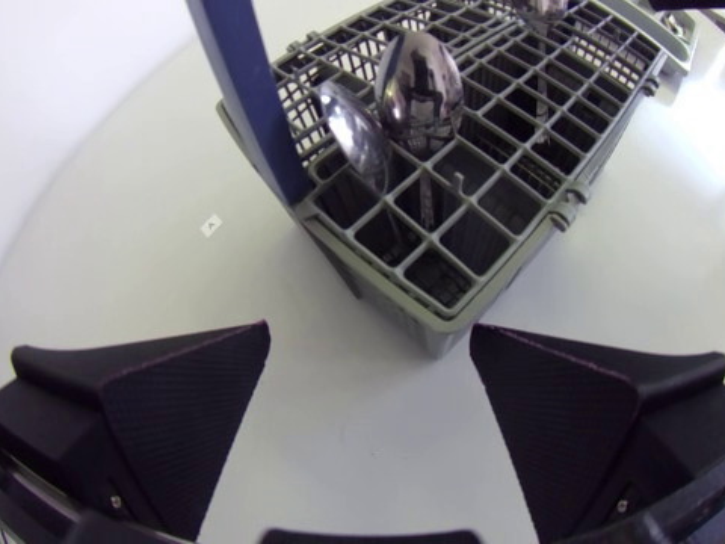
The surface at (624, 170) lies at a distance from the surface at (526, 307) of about 155 mm.
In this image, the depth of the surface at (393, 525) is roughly 165 mm.
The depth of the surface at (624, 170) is 213 mm.
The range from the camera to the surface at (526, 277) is 203 mm.
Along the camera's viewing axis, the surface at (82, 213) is 319 mm out.
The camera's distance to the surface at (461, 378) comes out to 190 mm.
